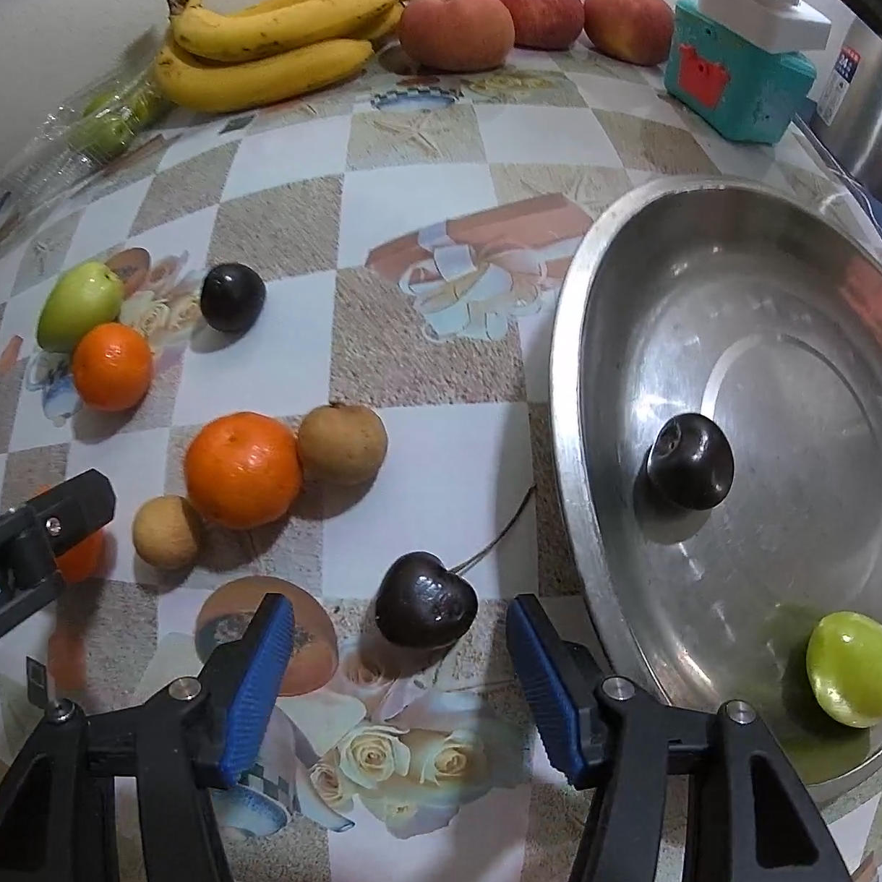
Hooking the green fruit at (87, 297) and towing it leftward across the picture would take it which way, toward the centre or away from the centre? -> away from the centre
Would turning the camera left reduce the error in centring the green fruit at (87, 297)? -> yes
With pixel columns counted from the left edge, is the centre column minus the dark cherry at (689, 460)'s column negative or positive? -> negative
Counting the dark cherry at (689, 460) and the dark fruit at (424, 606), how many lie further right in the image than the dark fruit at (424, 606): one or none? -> one
